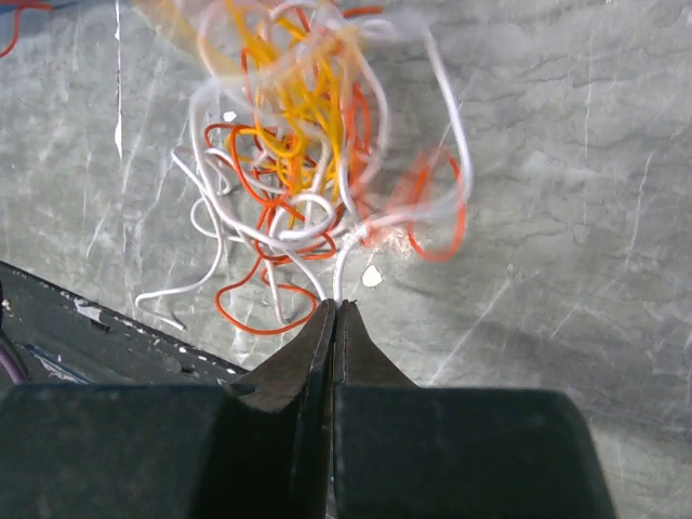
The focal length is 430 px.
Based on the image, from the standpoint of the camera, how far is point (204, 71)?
211mm

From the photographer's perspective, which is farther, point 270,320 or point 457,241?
point 270,320

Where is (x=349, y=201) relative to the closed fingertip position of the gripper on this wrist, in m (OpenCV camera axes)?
(0.003, -0.041, 0.026)

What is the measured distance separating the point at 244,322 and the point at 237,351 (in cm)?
2.0

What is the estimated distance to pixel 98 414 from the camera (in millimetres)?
32

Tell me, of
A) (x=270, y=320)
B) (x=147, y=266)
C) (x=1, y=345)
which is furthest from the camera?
(x=1, y=345)

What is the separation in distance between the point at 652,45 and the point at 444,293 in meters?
0.107

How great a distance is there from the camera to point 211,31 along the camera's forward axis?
20.5cm

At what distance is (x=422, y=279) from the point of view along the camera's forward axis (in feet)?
0.587

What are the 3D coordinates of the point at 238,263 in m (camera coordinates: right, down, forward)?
(-0.062, 0.003, 0.225)

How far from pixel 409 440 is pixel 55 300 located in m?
0.364

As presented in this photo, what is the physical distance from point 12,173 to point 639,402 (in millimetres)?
407

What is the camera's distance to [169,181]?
0.237m

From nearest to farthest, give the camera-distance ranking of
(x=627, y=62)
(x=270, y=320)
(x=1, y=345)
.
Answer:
(x=627, y=62)
(x=270, y=320)
(x=1, y=345)

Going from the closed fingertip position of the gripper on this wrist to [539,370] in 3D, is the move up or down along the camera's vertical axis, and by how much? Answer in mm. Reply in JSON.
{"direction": "down", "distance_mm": 25}

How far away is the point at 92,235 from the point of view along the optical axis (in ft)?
0.920

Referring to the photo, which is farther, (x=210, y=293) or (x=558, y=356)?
(x=210, y=293)

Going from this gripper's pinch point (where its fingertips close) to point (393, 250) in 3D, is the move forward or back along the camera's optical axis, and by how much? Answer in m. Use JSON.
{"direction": "forward", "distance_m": 0.033}

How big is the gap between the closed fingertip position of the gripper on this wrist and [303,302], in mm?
64

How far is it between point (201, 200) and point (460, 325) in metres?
0.149

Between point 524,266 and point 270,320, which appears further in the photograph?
point 270,320

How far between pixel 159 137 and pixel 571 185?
0.681 feet

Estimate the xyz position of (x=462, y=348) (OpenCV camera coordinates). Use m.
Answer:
(0.045, 0.038, 0.177)

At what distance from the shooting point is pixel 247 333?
0.231 meters

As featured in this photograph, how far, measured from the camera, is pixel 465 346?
17.6cm

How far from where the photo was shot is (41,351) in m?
0.335

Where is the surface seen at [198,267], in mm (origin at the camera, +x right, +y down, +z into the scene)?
(-88, 6, 239)
